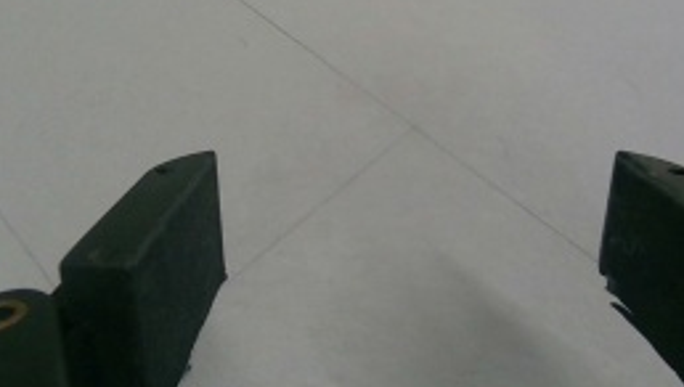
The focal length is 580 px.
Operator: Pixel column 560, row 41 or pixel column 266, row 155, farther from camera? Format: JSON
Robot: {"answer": "pixel column 560, row 41"}
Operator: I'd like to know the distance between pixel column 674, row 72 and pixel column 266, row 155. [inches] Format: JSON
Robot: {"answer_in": 5.0}
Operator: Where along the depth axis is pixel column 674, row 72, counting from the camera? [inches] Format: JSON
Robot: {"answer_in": 6.8}
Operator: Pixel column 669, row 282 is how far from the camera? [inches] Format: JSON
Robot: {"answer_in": 3.2}
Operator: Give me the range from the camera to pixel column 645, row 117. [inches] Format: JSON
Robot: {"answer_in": 6.4}
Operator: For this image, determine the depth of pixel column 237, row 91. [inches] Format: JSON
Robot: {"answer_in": 6.5}
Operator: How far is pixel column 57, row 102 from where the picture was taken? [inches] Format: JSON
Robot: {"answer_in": 6.4}
